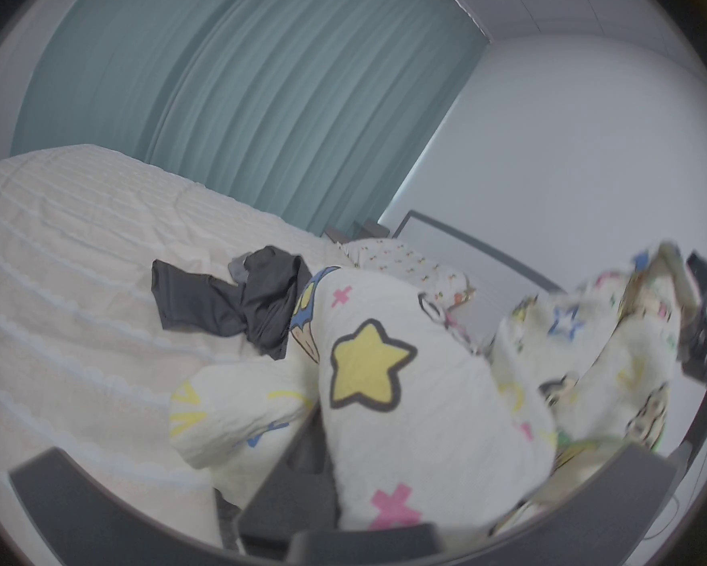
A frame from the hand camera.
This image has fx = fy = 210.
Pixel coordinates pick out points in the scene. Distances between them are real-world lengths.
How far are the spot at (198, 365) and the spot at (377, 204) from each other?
1669 millimetres

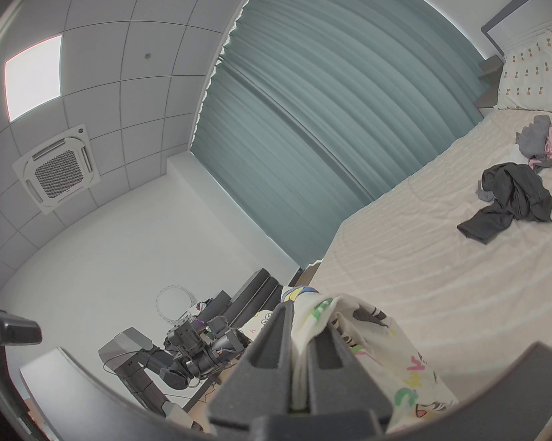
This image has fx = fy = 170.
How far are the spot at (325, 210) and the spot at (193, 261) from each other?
1998 millimetres

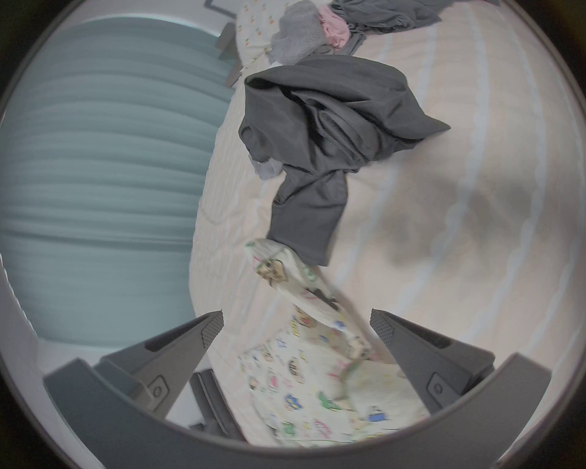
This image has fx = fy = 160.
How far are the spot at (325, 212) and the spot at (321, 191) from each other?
32 millimetres

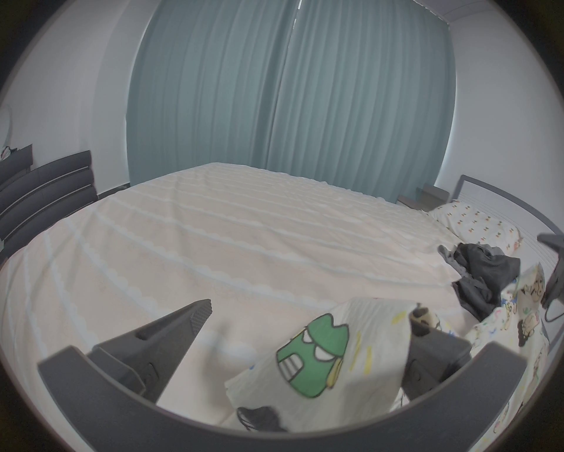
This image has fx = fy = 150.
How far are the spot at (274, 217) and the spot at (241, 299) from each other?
228 millimetres

